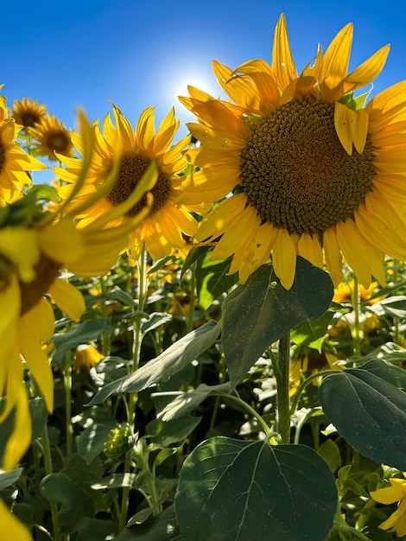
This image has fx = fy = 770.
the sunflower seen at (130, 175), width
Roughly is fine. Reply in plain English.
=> Edge to edge, the sunflower seen at (130, 175) spans 192 mm.
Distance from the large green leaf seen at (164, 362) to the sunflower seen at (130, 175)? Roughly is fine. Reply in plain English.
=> In the real scene, the sunflower seen at (130, 175) and the large green leaf seen at (164, 362) are separated by 383 mm, point to point.
